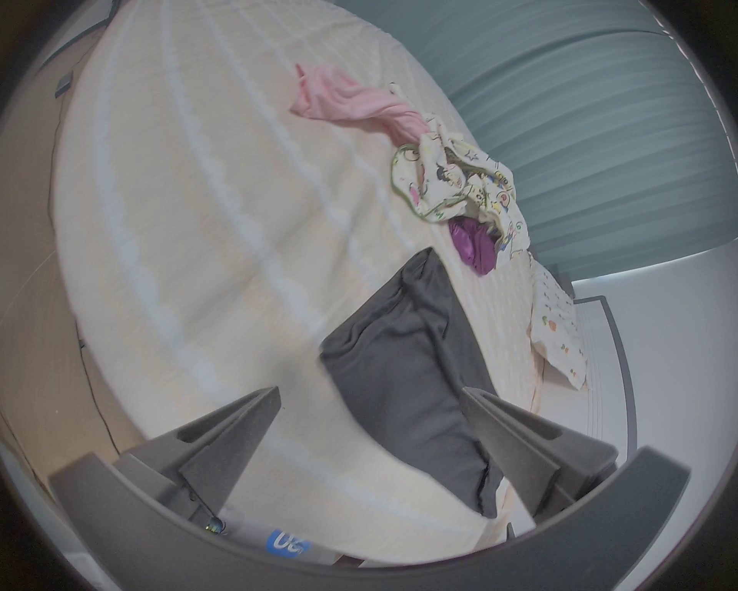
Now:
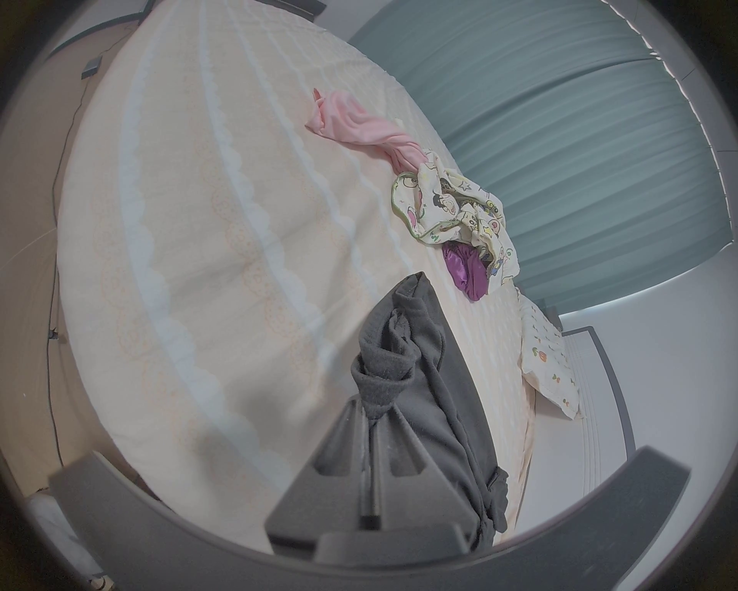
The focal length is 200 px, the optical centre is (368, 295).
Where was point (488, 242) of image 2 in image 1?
[496, 218]
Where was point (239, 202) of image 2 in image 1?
[229, 217]
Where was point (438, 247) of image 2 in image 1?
[444, 224]
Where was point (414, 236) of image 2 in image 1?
[418, 214]
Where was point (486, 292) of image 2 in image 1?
[494, 267]
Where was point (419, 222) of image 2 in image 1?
[422, 198]
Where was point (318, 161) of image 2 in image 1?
[307, 150]
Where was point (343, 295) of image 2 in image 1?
[343, 293]
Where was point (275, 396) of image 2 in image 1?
[288, 396]
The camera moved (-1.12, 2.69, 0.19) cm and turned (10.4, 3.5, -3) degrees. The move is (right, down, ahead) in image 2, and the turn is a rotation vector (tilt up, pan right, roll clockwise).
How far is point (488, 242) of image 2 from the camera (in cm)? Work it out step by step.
Match in image 1: (496, 218)
Lens distortion: too large to triangulate
Estimated depth ≈ 27.7 cm
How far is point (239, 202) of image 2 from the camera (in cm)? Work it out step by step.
Match in image 1: (229, 217)
Lens distortion: too large to triangulate
Estimated depth ≈ 11.8 cm
